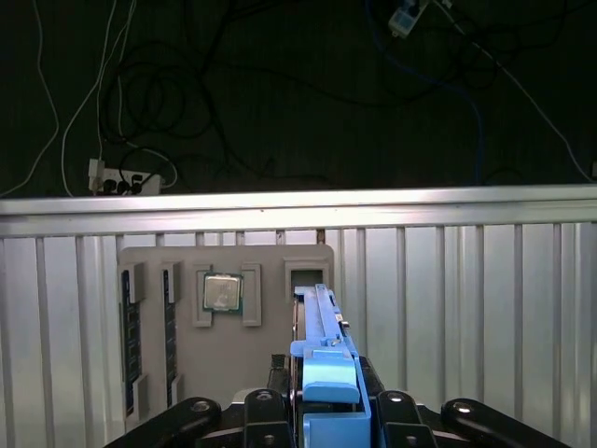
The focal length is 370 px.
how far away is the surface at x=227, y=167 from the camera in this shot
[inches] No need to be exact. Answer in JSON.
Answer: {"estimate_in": 47}
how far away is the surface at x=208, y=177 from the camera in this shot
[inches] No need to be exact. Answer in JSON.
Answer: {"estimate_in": 47}
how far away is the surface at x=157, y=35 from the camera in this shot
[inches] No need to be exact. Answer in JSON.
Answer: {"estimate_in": 46}
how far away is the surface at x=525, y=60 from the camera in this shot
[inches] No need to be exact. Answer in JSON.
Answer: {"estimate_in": 47}
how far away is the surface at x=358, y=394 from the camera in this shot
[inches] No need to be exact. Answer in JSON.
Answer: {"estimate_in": 4}
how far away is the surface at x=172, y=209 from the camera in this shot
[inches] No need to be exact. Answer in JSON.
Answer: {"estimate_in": 14}
